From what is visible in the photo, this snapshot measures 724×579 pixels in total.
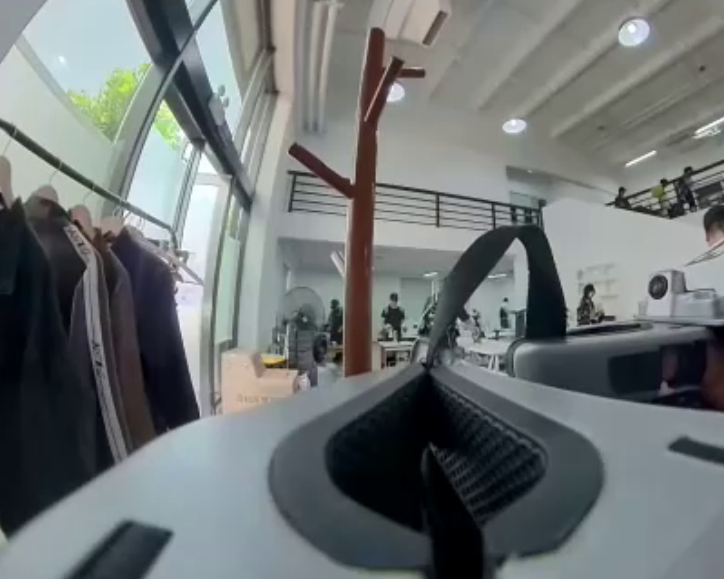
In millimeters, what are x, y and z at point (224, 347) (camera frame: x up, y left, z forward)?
(-715, 1633, 3246)

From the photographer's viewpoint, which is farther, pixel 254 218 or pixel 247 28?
pixel 254 218

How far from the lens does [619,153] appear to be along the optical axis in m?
5.017

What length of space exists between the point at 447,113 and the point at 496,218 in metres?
2.753

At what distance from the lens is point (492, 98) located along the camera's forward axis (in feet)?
15.436

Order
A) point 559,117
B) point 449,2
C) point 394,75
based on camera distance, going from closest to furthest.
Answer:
point 394,75 → point 449,2 → point 559,117

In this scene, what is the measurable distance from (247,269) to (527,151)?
264.81 inches

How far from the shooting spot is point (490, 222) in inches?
214.51

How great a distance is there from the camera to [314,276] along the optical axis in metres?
5.609

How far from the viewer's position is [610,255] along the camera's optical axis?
3.976m

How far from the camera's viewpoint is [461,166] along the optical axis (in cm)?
532.0

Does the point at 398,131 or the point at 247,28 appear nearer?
the point at 247,28

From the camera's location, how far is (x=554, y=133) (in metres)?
5.100

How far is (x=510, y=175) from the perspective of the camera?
560.4cm

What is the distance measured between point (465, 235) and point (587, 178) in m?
4.526

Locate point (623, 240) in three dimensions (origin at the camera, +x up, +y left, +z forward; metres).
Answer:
(0.728, -4.937, 3.728)

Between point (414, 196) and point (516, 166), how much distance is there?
2.902 meters
